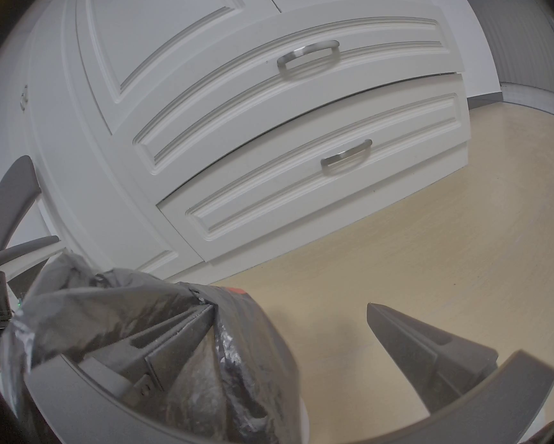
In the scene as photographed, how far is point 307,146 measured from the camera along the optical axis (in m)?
0.282

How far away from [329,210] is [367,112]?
0.214 meters

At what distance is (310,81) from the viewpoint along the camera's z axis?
0.219 meters

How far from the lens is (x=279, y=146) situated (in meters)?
0.280

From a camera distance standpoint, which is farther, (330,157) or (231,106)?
(330,157)

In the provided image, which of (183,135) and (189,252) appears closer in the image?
(183,135)

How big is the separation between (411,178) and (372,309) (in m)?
0.387

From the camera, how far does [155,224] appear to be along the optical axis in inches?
13.71

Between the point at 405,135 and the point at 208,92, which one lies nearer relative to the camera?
the point at 208,92

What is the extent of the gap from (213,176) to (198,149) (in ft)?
0.188

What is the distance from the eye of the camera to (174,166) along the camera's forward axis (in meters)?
0.281

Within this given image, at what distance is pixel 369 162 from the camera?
0.971 feet

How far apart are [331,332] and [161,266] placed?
1.510 feet

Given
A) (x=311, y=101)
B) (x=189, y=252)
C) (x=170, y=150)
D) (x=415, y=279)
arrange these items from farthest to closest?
1. (x=189, y=252)
2. (x=170, y=150)
3. (x=311, y=101)
4. (x=415, y=279)

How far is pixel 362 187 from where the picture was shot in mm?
321

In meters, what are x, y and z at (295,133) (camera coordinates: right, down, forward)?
(0.031, -0.154, 0.270)

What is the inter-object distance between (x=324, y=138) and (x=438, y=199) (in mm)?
304

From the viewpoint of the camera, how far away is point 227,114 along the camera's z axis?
0.805ft

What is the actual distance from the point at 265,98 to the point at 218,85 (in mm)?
81

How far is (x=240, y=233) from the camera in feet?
1.205

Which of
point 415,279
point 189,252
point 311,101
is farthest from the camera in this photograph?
point 189,252

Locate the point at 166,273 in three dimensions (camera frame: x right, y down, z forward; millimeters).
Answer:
(-326, 149, 428)

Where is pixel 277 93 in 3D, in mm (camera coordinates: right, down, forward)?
(-2, -208, 229)
